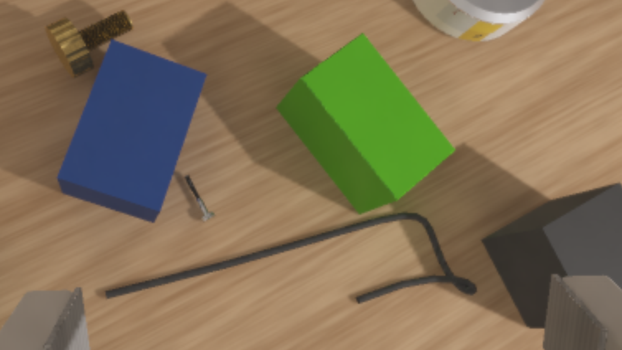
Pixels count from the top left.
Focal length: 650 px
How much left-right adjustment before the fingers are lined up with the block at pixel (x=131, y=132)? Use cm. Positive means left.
7.3

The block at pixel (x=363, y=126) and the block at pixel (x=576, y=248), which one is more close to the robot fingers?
block at pixel (x=363, y=126)

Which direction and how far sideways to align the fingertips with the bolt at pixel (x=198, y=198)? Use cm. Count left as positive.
4.6

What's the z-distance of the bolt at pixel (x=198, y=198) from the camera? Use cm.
33.7

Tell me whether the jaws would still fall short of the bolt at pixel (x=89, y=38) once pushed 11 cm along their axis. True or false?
True

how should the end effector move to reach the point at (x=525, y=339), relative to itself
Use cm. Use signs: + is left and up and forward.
[-13.7, -13.2, 18.8]

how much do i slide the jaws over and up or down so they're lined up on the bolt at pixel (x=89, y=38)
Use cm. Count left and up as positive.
[9.9, 3.6]

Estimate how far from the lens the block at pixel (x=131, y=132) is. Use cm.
30.1

